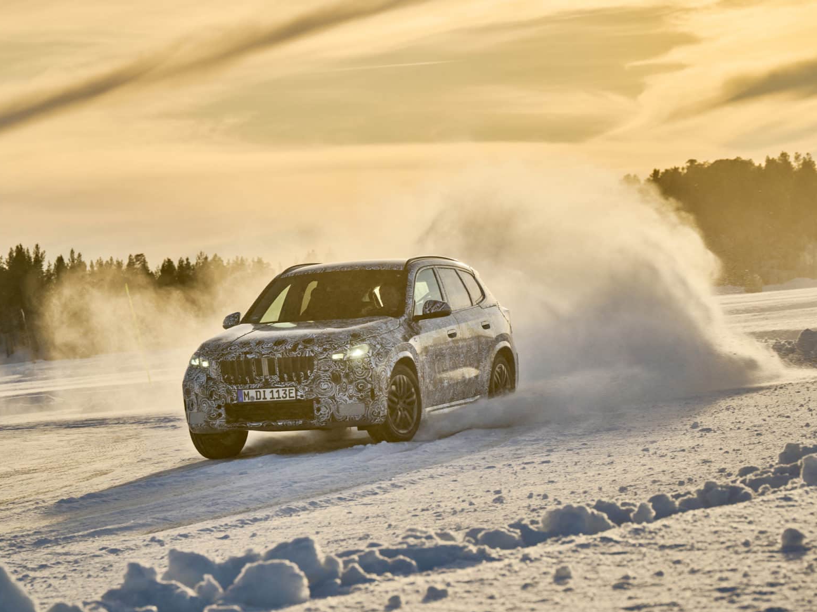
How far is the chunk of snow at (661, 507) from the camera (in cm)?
1257.8
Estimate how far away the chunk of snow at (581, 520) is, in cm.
1185.9
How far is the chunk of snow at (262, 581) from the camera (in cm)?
972.7
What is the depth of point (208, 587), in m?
9.766
